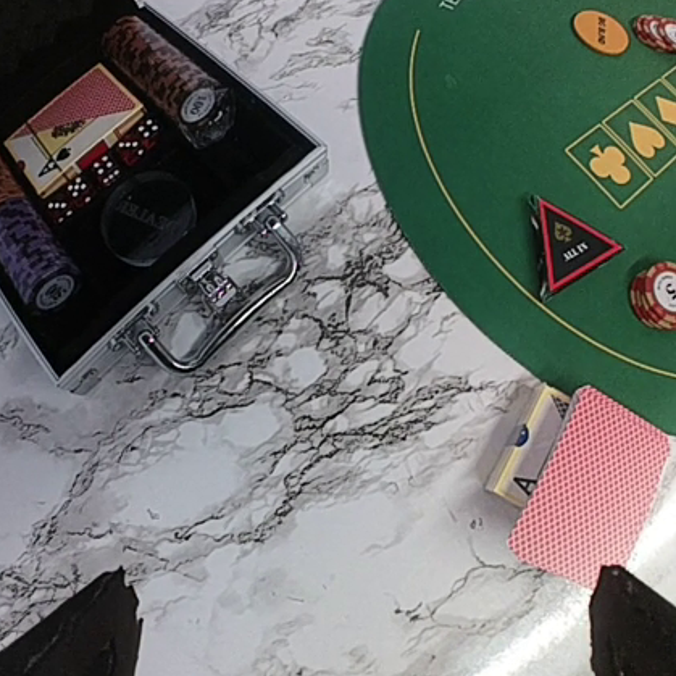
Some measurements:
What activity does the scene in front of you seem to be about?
It looks like a poker game is being set up or packed away, though no action is clearly under way.
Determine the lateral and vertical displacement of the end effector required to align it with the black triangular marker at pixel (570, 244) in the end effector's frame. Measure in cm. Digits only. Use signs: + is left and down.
[-12.8, -0.2]
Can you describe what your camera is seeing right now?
I see a marbled surface with an open silver case of poker chips, cards and dice at the upper left, a green poker mat with chips and a black triangular ALL IN marker at the upper right, and a card box beside red-backed cards at the lower right.
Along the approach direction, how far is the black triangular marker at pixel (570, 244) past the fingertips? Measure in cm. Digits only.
24.2
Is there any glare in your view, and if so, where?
Yes, there is bright glare on the shiny marbled surface towards the bottom right.
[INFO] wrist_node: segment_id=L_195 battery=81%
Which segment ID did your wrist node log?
L_195
